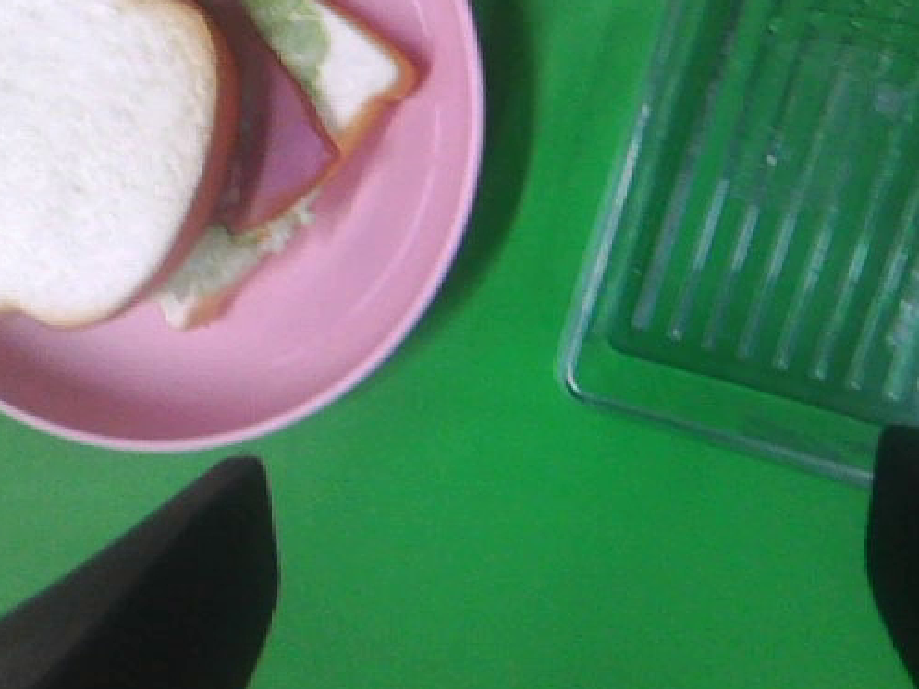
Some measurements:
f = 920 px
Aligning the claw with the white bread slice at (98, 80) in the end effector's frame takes 12.0 cm left and 3.0 cm up.
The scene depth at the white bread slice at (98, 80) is 25.3 cm.
